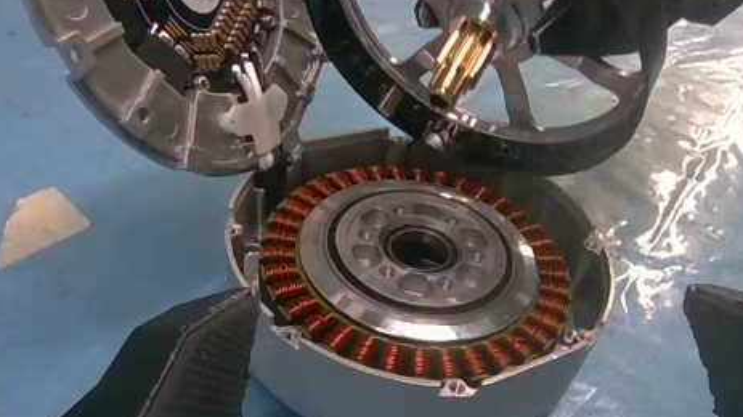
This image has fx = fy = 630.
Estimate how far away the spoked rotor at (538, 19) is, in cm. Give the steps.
Physical span ≈ 8.6 cm
Opposite edges: (310, 8), (665, 26)
Span in pixels = √((665 − 310)² + (26 − 8)²) = 355 px
Depth = focal length × physical span / span in pixels = 630 × 8.6 / 355 = 15.3 cm
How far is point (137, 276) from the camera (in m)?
0.174
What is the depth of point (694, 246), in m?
0.225
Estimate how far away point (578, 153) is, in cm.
16.9
